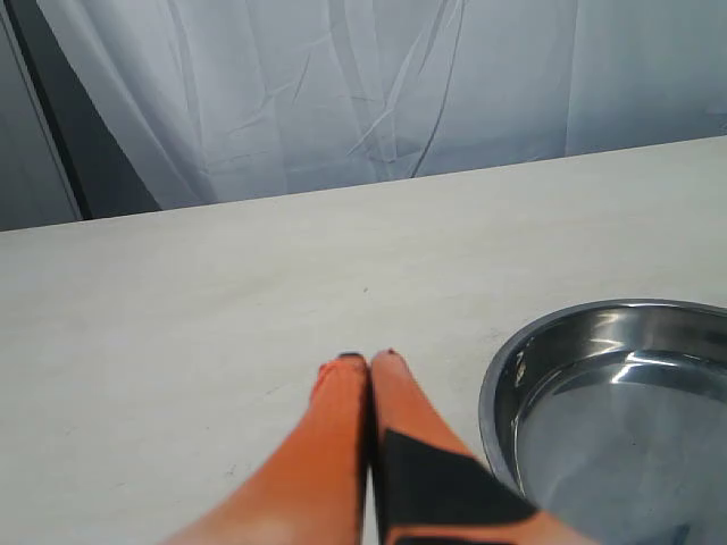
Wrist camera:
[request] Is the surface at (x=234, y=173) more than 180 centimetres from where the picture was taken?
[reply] No.
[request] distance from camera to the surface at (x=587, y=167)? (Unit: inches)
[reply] 28.9 inches.
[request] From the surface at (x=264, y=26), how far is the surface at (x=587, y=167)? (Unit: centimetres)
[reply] 45.4 centimetres.
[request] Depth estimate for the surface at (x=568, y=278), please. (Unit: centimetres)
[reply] 51.1 centimetres.
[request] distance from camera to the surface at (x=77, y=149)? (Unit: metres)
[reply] 0.811 metres.
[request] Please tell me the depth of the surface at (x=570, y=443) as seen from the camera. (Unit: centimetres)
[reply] 34.6 centimetres.
